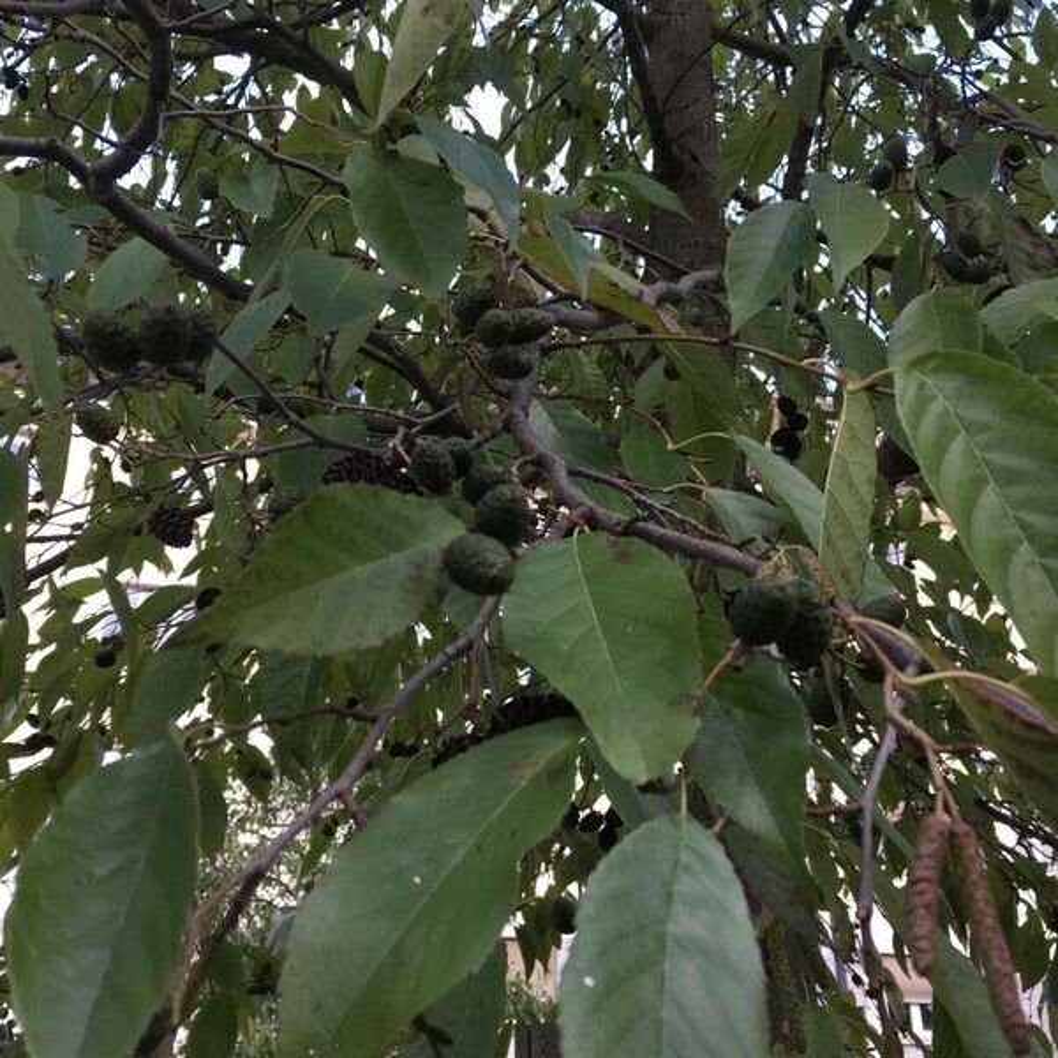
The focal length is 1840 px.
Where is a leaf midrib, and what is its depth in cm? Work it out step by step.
Location: (127, 905)
Opposite edges: (81, 1053), (173, 753)
Span in pixels = √((173 − 81)² + (1053 − 753)²) = 314 px
True span ≈ 7.4 cm
Distance = focal length × true span / span in pixels = 1840 × 7.4 / 314 = 43.4 cm
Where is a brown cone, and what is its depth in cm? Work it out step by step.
Location: (991, 938)
Opposite edges: (960, 820), (1021, 1053)
Span in pixels = √((1021 − 960)² + (1053 − 820)²) = 241 px
True span ≈ 5.4 cm
Distance = focal length × true span / span in pixels = 1840 × 5.4 / 241 = 41.2 cm
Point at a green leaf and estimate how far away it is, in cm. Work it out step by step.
Location: (337, 573)
Opposite edges: (182, 637), (457, 521)
Span in pixels = √((457 − 182)² + (637 − 521)²) = 298 px
True span ≈ 7.8 cm
Distance = focal length × true span / span in pixels = 1840 × 7.8 / 298 = 48.2 cm
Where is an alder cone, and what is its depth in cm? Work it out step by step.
Location: (926, 889)
Opposite edges: (919, 972), (933, 815)
Span in pixels = √((933 − 919)² + (972 − 815)²) = 158 px
True span ≈ 3.6 cm
Distance = focal length × true span / span in pixels = 1840 × 3.6 / 158 = 41.9 cm
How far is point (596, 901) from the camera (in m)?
0.432
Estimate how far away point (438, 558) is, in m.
0.505
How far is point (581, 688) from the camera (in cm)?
46.9
